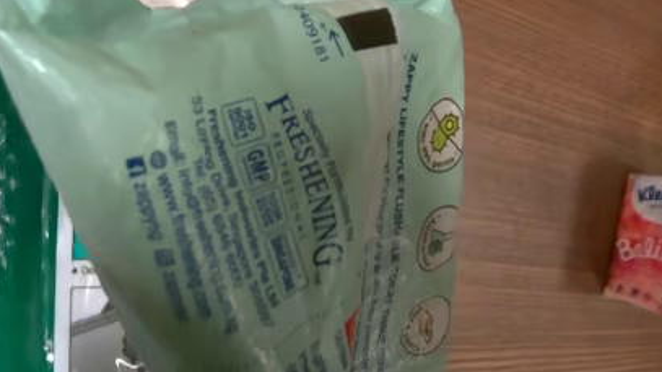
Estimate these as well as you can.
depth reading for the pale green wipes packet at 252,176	7.4 centimeters
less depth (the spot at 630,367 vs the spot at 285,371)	the spot at 285,371
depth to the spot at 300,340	7.3 centimeters
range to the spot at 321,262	7.7 centimeters
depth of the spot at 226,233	7.1 centimeters
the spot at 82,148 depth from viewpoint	6.9 centimeters
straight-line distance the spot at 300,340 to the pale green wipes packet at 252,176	2.4 centimeters
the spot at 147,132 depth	7.0 centimeters
